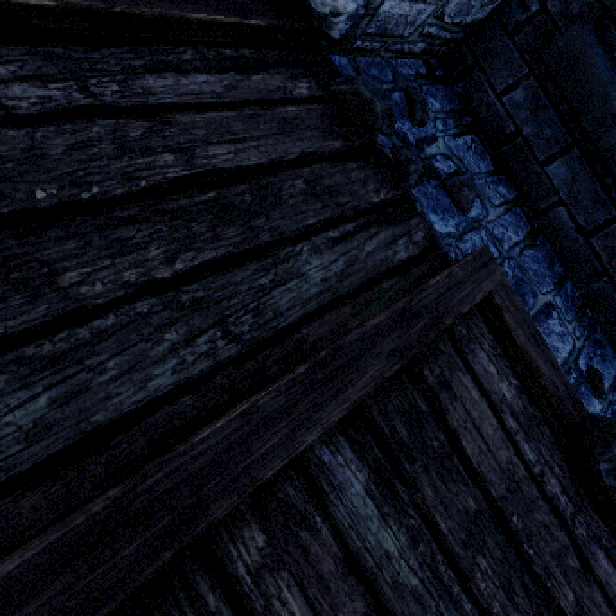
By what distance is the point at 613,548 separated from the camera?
2.16 meters

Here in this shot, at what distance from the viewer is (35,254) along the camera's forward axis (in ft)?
4.55

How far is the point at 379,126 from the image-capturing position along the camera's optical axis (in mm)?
2388

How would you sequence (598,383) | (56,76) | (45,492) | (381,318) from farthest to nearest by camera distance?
(598,383) → (381,318) → (56,76) → (45,492)

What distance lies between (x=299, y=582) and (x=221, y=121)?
53.2 inches

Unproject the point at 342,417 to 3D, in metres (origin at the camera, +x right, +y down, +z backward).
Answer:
(0.10, 0.29, -1.61)

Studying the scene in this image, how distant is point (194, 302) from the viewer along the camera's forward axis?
1.58m

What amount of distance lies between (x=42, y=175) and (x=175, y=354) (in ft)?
1.72

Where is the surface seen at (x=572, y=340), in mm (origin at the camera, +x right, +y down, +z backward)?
(1353, 168, -2781)

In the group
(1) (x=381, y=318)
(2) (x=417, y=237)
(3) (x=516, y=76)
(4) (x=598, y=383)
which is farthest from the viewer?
(3) (x=516, y=76)

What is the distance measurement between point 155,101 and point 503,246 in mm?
1743

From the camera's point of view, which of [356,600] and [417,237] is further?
[417,237]

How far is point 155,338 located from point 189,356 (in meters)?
0.09

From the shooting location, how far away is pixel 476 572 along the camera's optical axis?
1684 mm

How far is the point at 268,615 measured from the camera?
129cm

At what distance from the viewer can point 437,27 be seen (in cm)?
265

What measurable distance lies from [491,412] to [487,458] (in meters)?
0.18

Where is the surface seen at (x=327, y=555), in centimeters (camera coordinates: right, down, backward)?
(6, 57, -142)

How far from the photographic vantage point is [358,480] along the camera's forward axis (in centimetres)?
156

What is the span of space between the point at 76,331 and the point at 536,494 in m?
1.56

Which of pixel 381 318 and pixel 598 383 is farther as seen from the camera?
pixel 598 383

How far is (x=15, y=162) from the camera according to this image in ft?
4.72

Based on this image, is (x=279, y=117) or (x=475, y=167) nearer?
(x=279, y=117)
